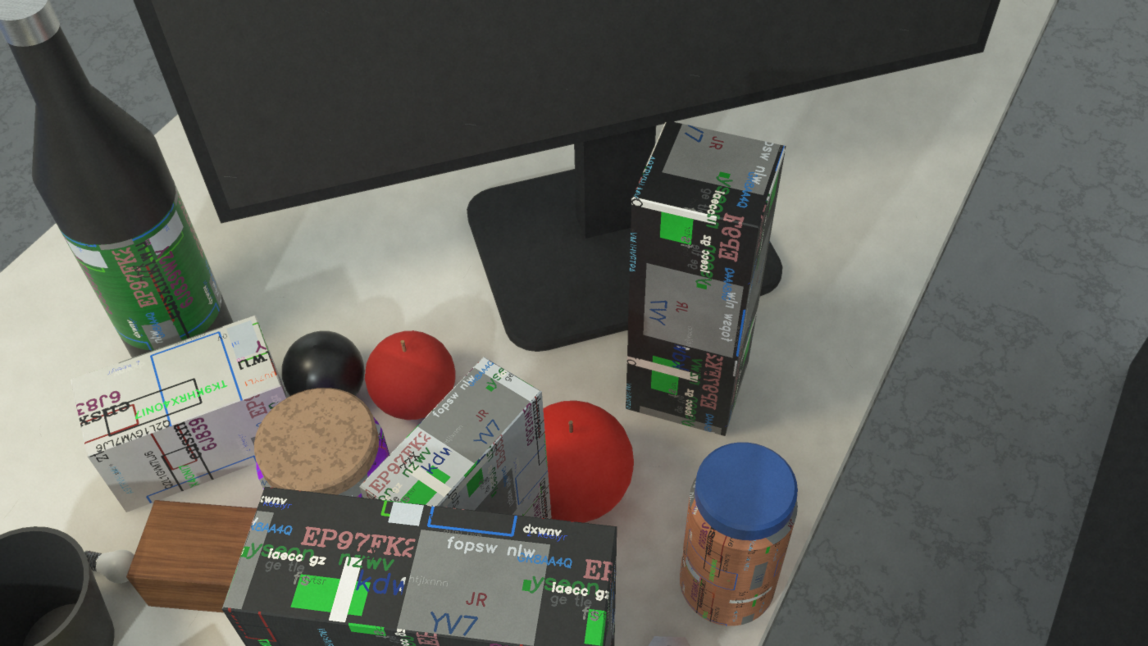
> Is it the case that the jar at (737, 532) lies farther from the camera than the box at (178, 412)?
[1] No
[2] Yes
1
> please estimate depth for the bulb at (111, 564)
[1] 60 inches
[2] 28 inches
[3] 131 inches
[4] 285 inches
2
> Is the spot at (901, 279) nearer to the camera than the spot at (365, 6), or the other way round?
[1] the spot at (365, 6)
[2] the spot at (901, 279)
1
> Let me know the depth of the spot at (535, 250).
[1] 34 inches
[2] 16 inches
1
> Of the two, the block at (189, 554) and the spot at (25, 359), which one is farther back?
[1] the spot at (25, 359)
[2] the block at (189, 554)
1
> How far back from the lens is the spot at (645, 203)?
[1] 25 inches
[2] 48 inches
1
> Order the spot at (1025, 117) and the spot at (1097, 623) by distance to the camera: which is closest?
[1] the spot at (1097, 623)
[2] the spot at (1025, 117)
1
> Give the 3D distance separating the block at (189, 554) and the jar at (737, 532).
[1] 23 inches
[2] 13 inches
2
